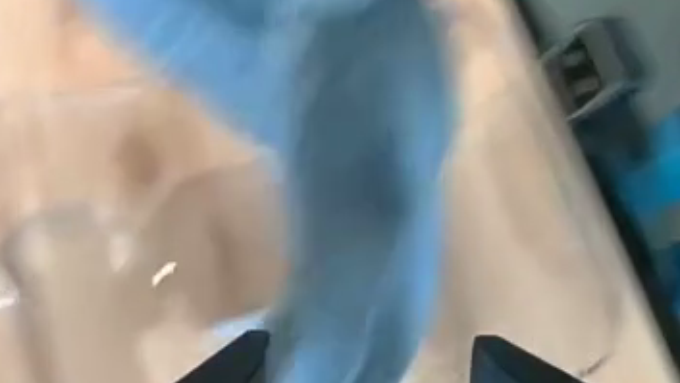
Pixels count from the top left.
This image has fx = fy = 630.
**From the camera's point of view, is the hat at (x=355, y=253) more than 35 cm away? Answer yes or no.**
No.

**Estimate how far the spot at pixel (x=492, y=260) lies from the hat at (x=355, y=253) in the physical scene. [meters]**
Approx. 0.216 m.

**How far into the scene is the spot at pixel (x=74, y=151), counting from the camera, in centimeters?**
Approx. 33.0 cm.

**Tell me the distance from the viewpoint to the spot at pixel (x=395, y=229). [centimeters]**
Approx. 16.1 cm.

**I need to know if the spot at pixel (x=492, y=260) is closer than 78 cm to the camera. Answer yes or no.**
Yes.

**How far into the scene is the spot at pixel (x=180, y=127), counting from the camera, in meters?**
Approx. 0.347 m.

